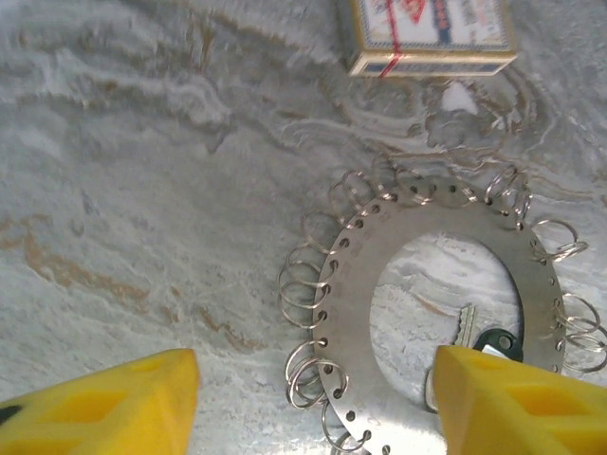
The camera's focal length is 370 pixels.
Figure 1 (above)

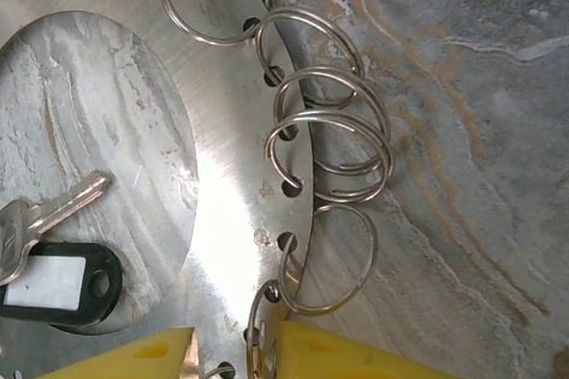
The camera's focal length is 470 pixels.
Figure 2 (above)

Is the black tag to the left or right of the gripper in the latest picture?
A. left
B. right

A.

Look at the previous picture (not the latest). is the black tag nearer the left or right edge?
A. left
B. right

B.

